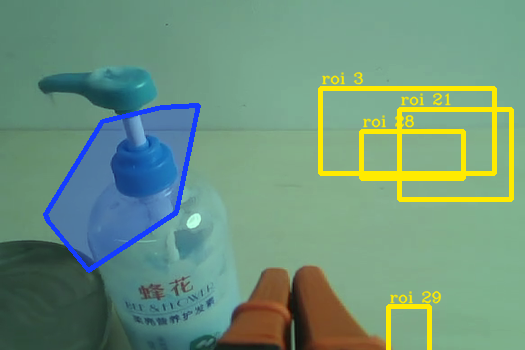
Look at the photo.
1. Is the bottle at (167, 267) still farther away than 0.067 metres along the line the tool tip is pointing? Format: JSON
{"estimate": true}
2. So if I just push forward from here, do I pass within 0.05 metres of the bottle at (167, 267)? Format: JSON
{"estimate": false}
